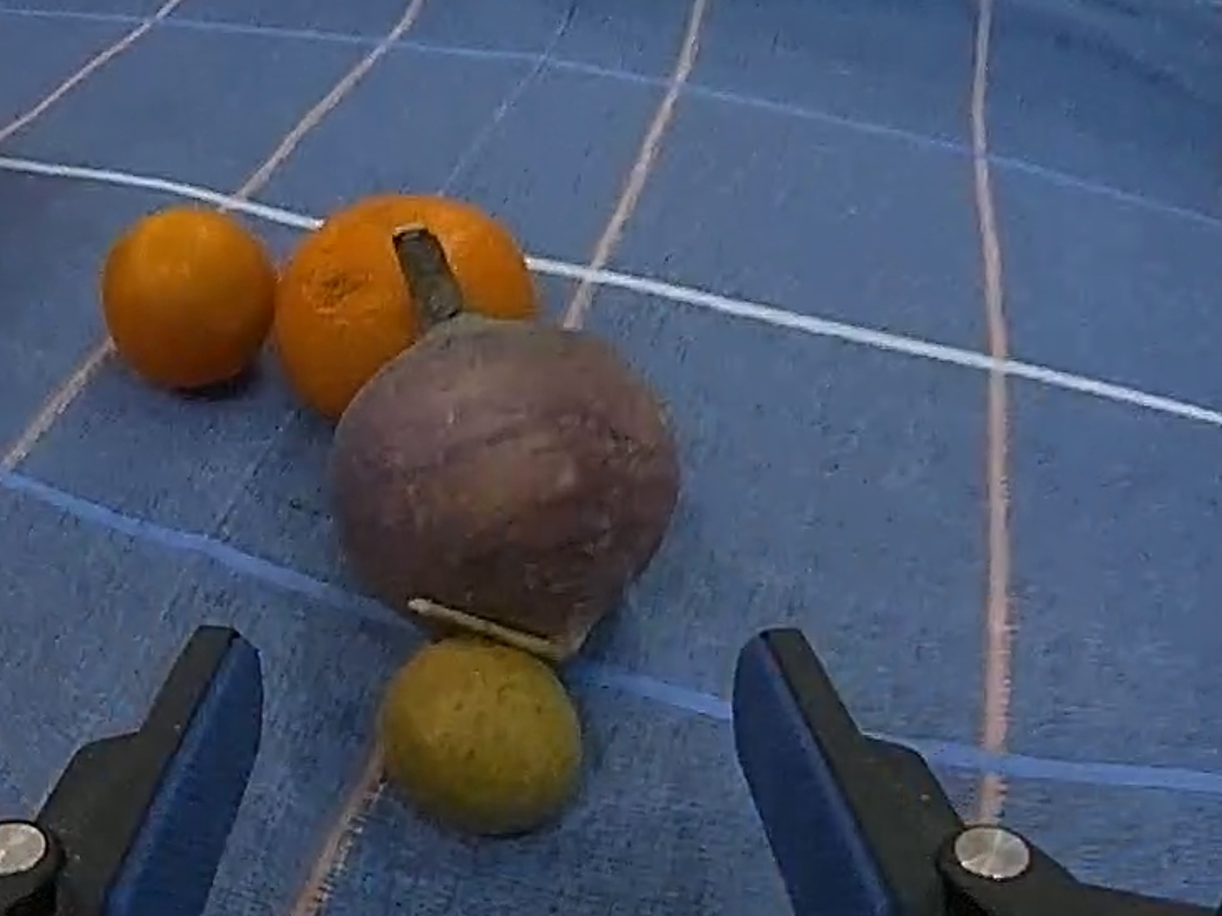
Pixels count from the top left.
Hey, how wide's the small yellow-green fruit located at (x=474, y=728) in cm? No need to be exact. About 3 cm.
Camera-to-small yellow-green fruit located at (x=474, y=728) range in cm? No need to be exact. About 12 cm.
